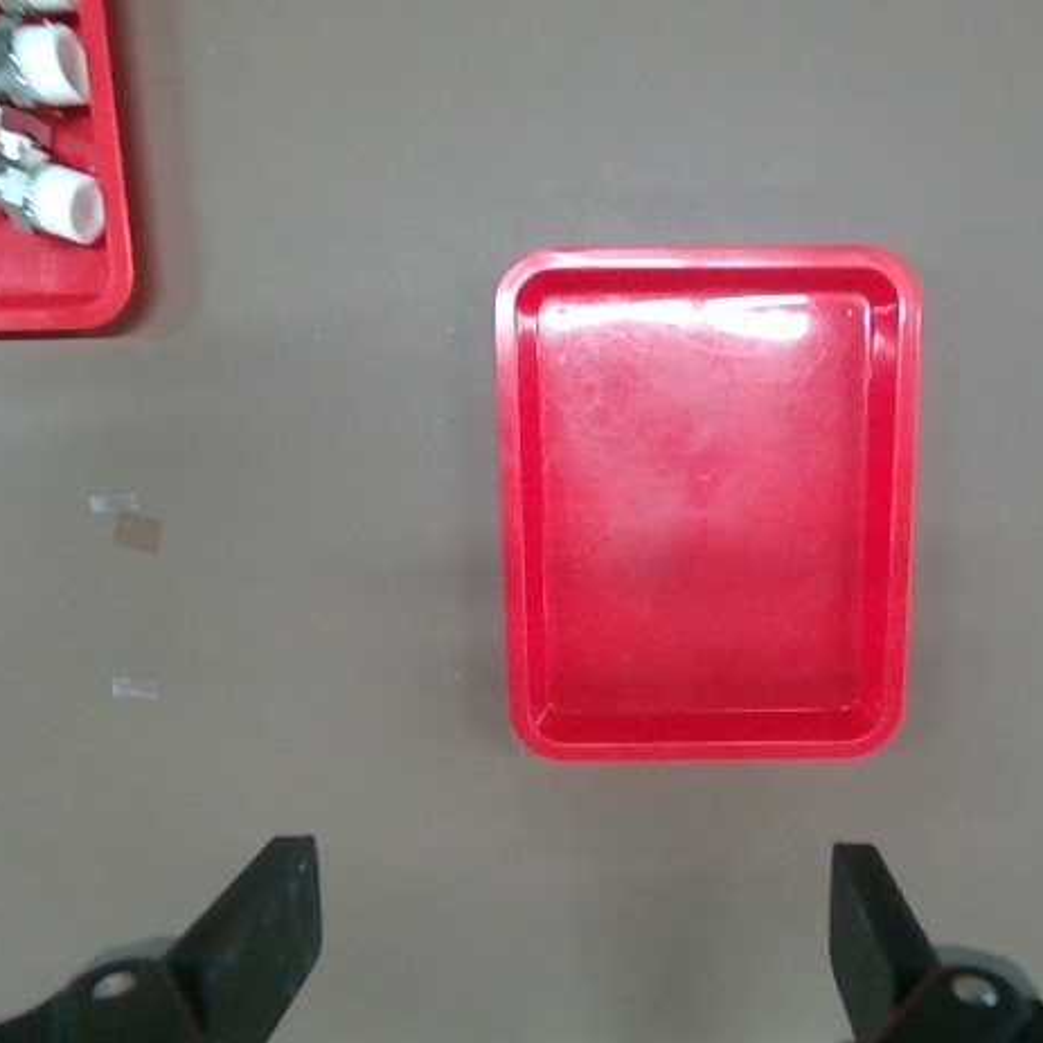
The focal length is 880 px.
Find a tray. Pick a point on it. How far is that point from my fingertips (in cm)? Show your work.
Where the fingertips would meet: pixel (583, 861), depth ~ 16.4 cm
Tray: pixel (703, 503), depth ~ 58.7 cm
Ahead = object depth - fingertip depth = 58.7 - 16.4 = 42.3 cm
Right of the fingertips ~ 5.3 cm
Down from the fingertips ~ -8.7 cm
Total distance = sqrt(ahead**2 + right**2 + down**2) = sqrt(42.3**2 + 5.3**2 + (-8.7)**2) = 43.5 cm
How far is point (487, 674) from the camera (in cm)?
61.0
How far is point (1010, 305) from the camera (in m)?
0.57
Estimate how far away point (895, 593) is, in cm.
57.6
